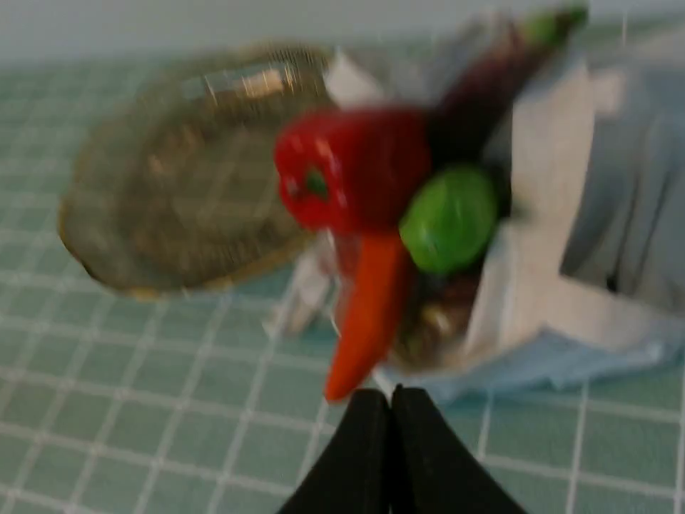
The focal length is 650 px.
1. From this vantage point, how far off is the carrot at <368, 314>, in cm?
34.1 centimetres.
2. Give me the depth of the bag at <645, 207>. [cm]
The depth is 37.6 centimetres.
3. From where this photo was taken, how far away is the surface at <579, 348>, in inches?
Maybe 12.9 inches.
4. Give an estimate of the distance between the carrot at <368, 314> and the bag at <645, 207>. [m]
Approximately 0.177 metres.
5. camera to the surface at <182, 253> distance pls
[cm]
The depth is 46.4 centimetres.
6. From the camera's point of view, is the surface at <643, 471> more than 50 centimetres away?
No.
